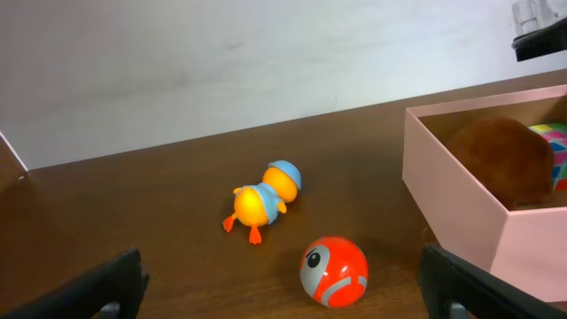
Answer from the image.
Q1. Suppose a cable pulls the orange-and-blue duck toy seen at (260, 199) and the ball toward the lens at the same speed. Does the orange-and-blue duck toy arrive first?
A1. no

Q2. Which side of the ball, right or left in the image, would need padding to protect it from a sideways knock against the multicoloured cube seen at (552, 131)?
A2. right

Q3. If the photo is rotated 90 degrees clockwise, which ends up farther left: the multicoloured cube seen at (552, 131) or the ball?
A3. the ball

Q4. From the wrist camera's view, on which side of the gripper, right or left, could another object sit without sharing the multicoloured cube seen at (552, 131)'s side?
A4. left

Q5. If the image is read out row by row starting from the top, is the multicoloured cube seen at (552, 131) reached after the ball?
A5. no

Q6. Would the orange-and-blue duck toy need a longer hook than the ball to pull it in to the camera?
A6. yes

